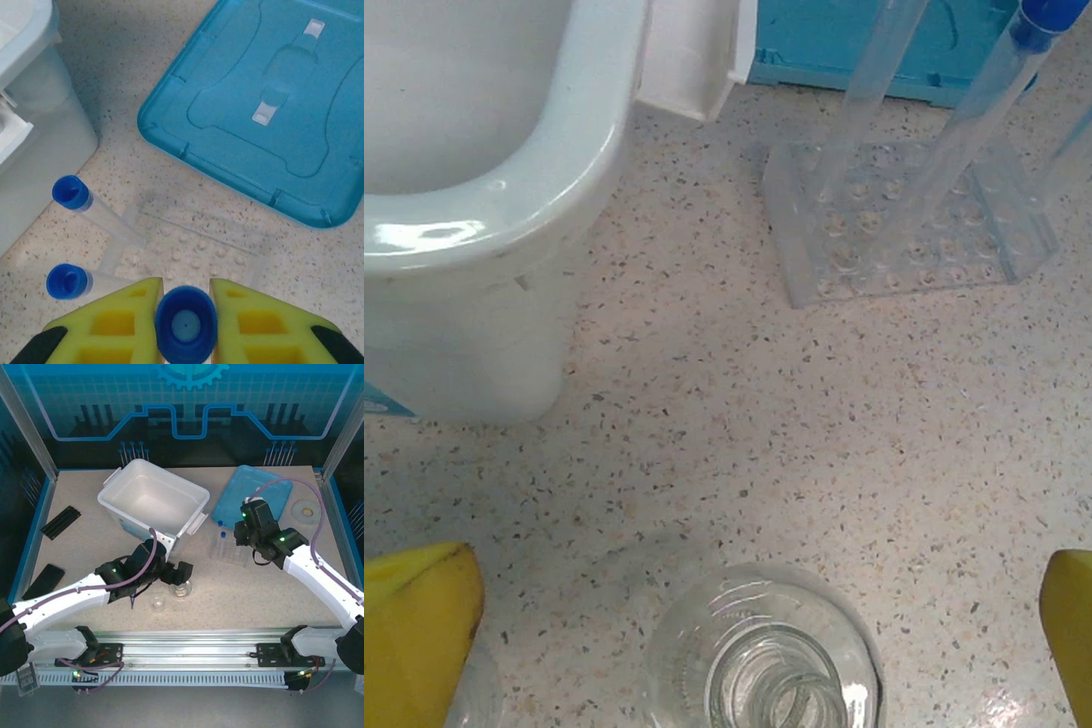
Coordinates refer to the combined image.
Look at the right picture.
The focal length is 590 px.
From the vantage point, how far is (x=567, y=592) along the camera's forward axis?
0.225m

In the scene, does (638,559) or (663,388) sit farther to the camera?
(663,388)

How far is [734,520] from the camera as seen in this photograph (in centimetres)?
24.5

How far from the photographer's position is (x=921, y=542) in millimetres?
254

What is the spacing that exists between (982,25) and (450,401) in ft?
1.334

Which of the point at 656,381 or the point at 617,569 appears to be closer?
the point at 617,569

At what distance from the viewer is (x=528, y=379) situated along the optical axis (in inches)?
7.52

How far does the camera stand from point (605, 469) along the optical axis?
245mm

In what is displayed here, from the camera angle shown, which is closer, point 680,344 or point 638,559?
point 638,559

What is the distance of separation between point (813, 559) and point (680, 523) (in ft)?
0.189

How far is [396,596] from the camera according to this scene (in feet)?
0.246

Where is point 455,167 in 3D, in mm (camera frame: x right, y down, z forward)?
(-128, -93, 281)

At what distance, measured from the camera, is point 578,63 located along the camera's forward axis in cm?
9.9

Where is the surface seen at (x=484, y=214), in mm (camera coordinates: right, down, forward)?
(-35, -21, 85)

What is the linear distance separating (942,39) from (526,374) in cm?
35.3

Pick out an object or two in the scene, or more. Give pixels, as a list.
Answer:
- small clear glass flask (763,682)

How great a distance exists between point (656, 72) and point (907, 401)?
0.192 metres

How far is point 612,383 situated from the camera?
0.848ft
